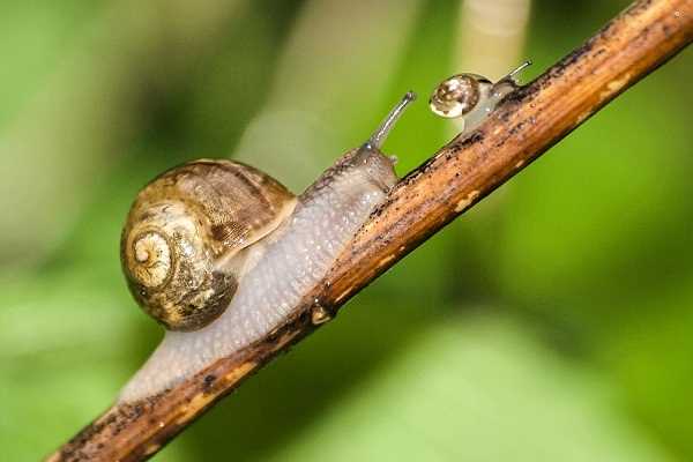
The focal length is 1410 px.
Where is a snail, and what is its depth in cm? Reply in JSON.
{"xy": [239, 252], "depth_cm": 14.6}
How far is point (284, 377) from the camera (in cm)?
15.8
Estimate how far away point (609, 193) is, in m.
0.163
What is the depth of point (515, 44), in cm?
17.3
